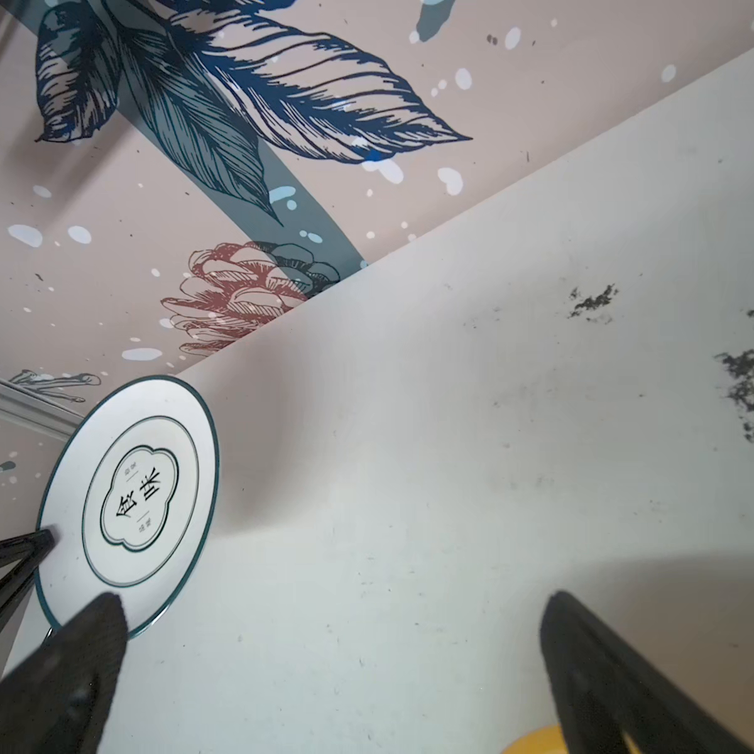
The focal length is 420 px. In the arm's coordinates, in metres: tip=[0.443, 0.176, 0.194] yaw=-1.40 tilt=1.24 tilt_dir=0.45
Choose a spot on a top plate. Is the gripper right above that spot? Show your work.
Top plate: at (129, 498)
Going straight down, the gripper lands at: (563, 674)
Error right in the image ~ -0.248 m
Error up in the image ~ 0.111 m
Image right, in the arm's axes = (cos(yaw), sin(yaw)) = (cos(-1.40), sin(-1.40)) = (0.170, -0.985)
Image up, in the arm's axes = (-sin(yaw), cos(yaw)) = (0.985, 0.170)
Move = error right * image right + error up * image up = -0.248 * (0.170, -0.985) + 0.111 * (0.985, 0.170) = (0.067, 0.263) m
New position = tip + move = (0.443, 0.176) + (0.067, 0.263) = (0.510, 0.439) m
Length of the move = sqrt(0.067**2 + 0.263**2) = 0.271 m
Lined up (within 0.02 m)? 0.271 >= 0.02, so no
